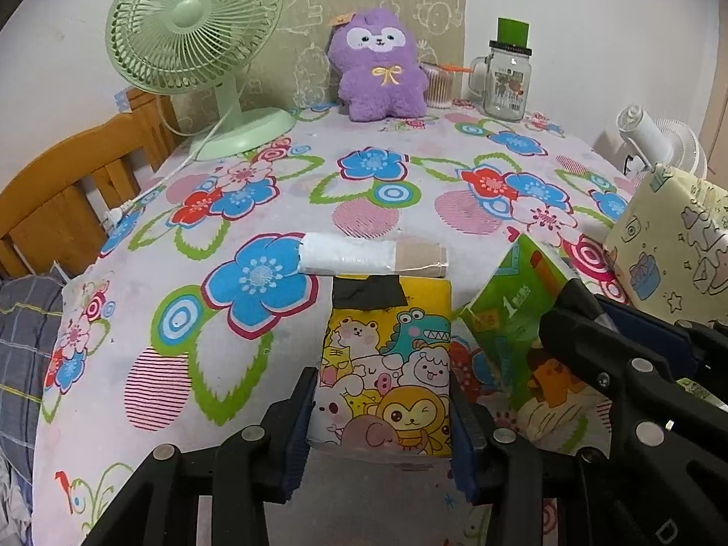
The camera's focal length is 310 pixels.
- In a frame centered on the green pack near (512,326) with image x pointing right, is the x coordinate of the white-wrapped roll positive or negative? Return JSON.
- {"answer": "negative"}
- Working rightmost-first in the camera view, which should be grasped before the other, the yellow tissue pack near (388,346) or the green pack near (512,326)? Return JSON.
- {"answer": "the green pack"}
